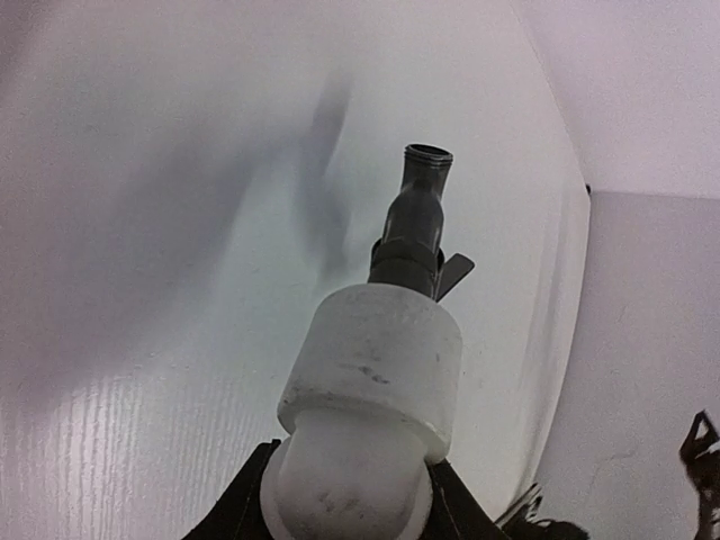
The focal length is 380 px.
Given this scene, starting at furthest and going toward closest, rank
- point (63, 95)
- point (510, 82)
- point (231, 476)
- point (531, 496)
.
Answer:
point (531, 496) → point (510, 82) → point (231, 476) → point (63, 95)

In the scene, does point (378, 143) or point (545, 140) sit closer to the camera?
point (378, 143)

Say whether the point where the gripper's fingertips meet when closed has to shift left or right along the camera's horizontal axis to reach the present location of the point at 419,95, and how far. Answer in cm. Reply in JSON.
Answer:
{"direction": "right", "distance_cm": 4.7}

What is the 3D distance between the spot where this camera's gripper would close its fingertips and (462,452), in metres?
0.312

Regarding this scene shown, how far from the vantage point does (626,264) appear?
74.2 cm

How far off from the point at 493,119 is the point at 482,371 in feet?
0.818

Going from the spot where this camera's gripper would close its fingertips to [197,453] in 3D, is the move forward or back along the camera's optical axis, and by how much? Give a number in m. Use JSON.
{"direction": "forward", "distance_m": 0.052}

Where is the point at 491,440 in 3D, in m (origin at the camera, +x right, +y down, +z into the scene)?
(0.169, 0.213, 0.407)

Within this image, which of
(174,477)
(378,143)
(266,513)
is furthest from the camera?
(378,143)

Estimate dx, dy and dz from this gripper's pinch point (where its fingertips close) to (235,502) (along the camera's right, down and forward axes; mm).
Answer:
(-25, -1, -26)

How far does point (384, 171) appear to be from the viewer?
0.735 ft

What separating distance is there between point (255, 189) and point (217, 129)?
0.031m

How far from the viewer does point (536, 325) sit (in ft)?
1.596

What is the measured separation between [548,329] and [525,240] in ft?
0.684

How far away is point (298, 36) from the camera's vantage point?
16.9 centimetres

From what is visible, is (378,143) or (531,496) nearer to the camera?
(378,143)

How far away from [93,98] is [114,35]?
27mm

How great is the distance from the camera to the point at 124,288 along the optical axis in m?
0.123

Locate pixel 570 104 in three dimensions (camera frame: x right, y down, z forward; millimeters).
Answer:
(409, -295, 589)

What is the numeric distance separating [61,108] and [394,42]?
203 mm

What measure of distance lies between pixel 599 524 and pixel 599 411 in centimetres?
28.8

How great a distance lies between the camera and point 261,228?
165mm

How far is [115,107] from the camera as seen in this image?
113 mm

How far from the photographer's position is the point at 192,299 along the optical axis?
5.65 inches

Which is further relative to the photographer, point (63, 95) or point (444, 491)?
point (63, 95)

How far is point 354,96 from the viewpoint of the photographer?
0.201 meters

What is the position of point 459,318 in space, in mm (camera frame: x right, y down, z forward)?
(90, 46, 307)
